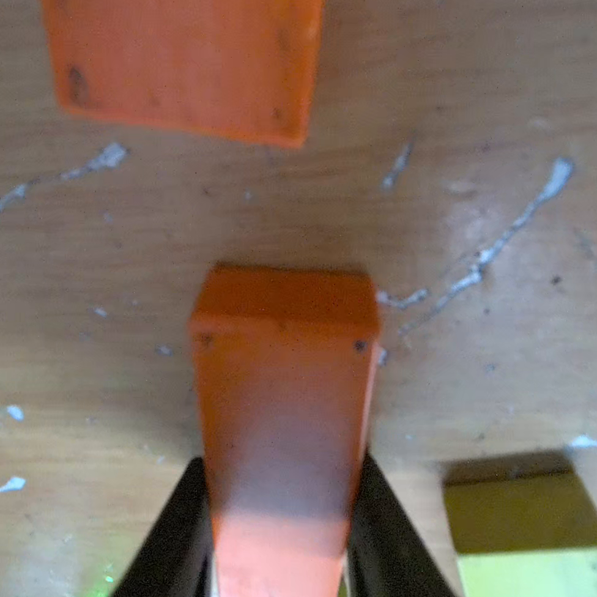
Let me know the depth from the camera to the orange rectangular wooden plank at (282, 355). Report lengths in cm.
Looks like 6.3 centimeters.

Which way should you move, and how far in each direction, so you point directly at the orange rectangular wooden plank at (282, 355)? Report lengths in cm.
Approximately 0.1 centimeters to the right and 4.5 centimeters up.

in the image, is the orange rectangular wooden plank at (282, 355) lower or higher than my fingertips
The orange rectangular wooden plank at (282, 355) is higher in the image.

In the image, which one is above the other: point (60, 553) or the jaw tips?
In the image, the jaw tips are above point (60, 553).

